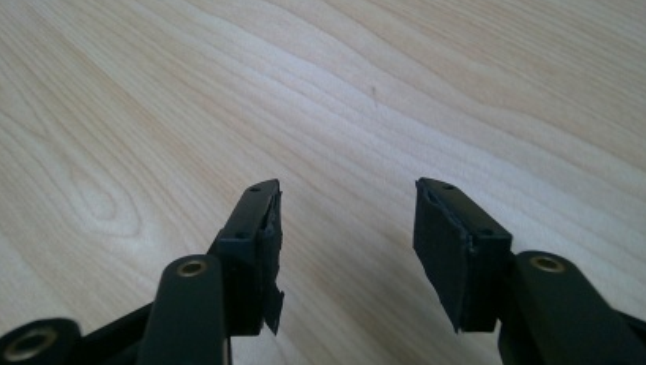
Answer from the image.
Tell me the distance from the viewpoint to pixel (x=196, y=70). About 15.5 centimetres
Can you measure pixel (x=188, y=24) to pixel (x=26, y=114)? About 8.5 centimetres
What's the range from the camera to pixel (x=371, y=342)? About 11.2 centimetres
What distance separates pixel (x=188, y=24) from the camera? About 16.4 centimetres
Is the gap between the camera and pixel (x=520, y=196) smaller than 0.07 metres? No
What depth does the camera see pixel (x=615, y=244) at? About 11.6 centimetres
